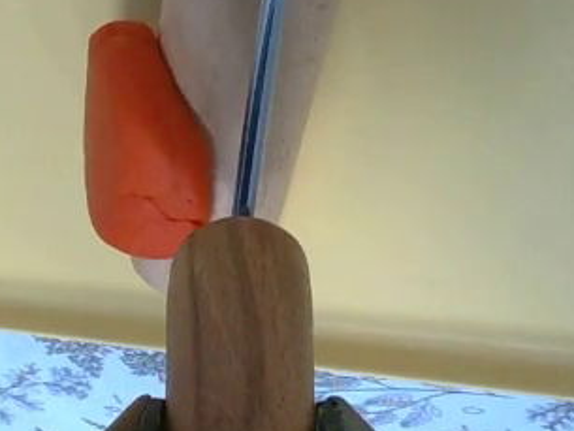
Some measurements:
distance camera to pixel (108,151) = 197 mm
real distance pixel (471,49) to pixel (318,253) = 77 mm
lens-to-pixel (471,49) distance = 209 mm
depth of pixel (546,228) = 229 mm
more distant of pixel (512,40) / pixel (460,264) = Pixel (460,264)
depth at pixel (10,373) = 329 mm
